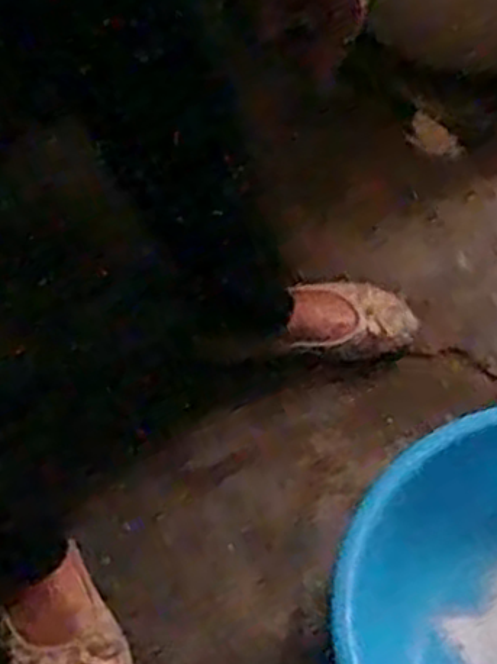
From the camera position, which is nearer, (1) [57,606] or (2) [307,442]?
(1) [57,606]

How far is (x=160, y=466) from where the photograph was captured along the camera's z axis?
1.01m

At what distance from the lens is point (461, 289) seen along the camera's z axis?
1110mm

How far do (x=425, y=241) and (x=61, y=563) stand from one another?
52.2cm

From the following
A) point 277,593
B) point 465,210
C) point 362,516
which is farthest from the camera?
point 465,210

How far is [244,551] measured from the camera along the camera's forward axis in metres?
0.99

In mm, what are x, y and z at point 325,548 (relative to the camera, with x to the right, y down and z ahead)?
(75, 210, 990)

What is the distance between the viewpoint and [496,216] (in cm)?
114.7

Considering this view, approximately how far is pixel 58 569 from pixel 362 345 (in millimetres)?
368

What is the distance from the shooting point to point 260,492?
101.2cm

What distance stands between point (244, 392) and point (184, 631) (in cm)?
24.1

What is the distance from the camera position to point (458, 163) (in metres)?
1.18

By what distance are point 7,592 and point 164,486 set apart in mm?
181

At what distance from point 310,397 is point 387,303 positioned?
0.13 metres

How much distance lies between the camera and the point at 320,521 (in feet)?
3.28

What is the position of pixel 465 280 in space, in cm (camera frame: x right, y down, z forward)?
(24.0, -5.7, 111.5)

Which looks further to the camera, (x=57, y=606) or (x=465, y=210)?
(x=465, y=210)

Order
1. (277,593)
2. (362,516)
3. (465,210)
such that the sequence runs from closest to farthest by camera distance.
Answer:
(362,516) → (277,593) → (465,210)

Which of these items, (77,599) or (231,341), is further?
(231,341)

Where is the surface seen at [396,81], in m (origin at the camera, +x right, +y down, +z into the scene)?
(0.172, -0.290, 1.186)

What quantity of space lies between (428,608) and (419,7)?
0.69m

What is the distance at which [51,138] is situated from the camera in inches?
40.28

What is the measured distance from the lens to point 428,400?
3.355ft
